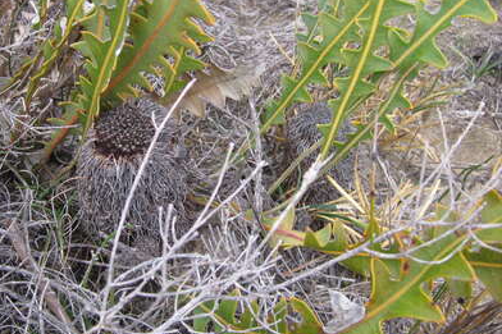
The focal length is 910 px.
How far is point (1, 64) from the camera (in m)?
0.811
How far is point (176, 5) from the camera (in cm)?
67.8
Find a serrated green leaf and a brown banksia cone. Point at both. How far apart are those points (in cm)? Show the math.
Serrated green leaf: pixel (164, 17), depth ≈ 69.5 cm
Brown banksia cone: pixel (122, 169), depth ≈ 70.7 cm
Gap across the image ≈ 12.1 cm
Depth gap = 70.7 − 69.5 = 1.2 cm
Distance = √(gap across the image² + depth gap²) = √(12.1² + 1.2²) = 12.2 cm
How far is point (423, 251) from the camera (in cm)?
63.2
